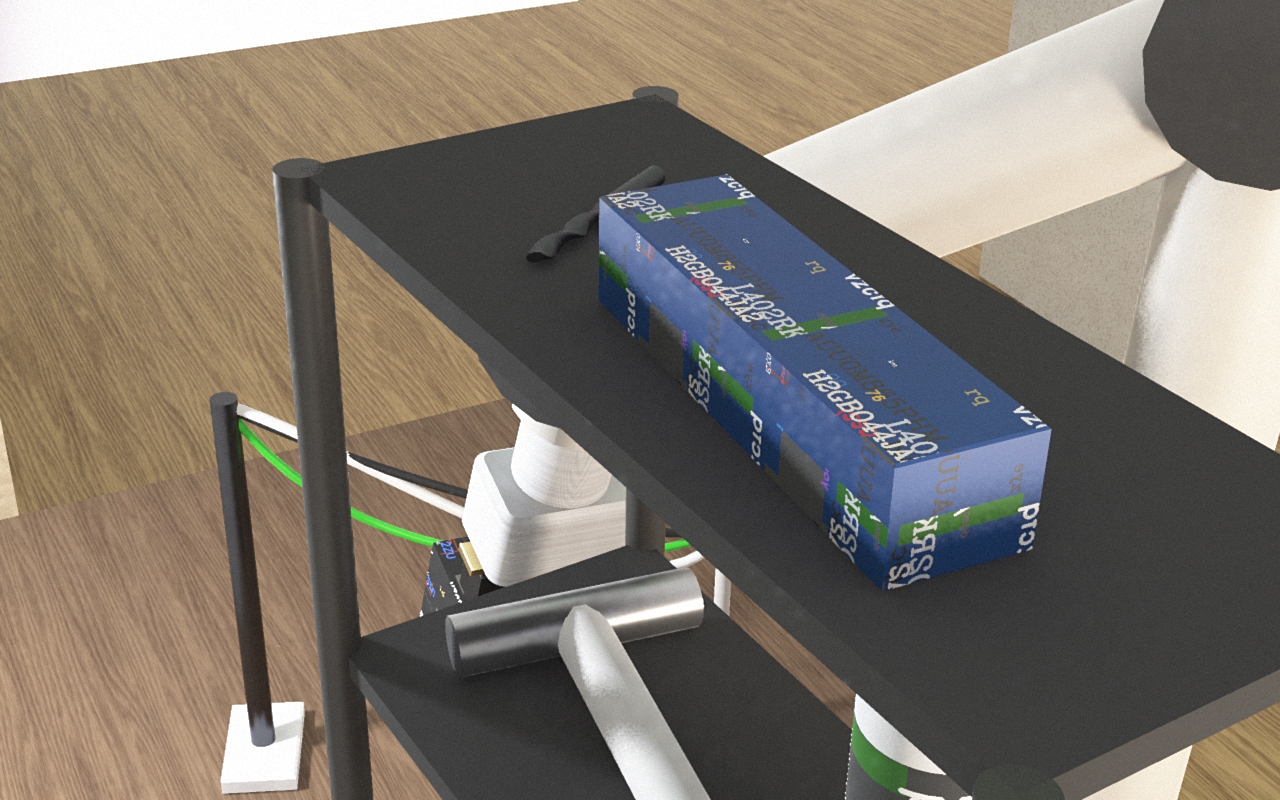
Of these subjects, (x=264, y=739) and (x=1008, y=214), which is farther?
(x=264, y=739)

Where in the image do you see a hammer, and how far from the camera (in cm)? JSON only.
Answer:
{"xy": [597, 663], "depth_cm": 73.0}

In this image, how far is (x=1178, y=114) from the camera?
2.256 ft

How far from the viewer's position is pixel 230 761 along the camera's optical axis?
136.3cm

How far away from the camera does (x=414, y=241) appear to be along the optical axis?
0.610 meters

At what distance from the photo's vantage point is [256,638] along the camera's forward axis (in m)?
1.326

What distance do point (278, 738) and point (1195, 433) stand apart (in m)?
1.017

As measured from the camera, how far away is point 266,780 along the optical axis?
134.9 centimetres

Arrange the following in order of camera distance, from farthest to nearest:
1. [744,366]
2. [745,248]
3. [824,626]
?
[745,248]
[744,366]
[824,626]

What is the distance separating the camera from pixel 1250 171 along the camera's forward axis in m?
0.685

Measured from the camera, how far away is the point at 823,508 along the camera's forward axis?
0.458 m

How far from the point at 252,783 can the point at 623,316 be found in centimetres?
90.3

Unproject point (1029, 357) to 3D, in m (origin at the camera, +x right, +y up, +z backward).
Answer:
(0.120, 0.013, -0.546)

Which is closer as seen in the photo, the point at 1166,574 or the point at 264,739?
the point at 1166,574

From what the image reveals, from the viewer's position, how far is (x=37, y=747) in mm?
1395

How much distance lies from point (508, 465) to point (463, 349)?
2693 mm

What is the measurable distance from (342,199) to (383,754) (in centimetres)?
83.9

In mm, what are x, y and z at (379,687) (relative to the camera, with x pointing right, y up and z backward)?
(-111, -122, -752)
